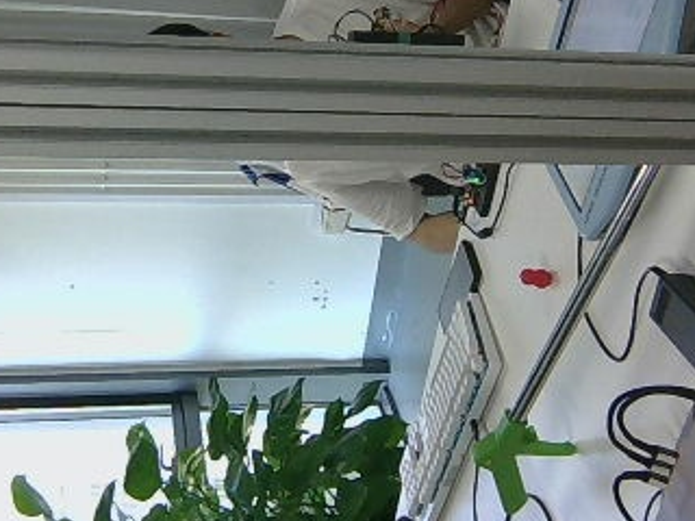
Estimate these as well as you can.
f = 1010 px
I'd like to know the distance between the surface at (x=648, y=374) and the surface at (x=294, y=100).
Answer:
around 0.570 meters
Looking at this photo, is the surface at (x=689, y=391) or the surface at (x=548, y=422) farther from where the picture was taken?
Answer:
the surface at (x=548, y=422)
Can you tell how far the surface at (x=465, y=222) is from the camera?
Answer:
around 1.424 meters
